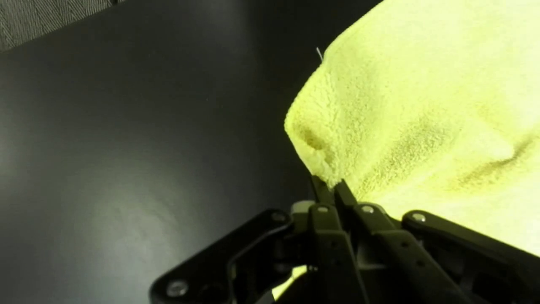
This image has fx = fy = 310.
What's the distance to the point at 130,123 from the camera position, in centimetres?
27.5 cm
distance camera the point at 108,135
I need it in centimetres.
27.9 cm
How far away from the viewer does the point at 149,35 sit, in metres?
0.265 m
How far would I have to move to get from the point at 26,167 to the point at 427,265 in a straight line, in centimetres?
33.9 cm
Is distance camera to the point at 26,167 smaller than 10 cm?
no
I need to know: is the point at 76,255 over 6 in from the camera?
yes
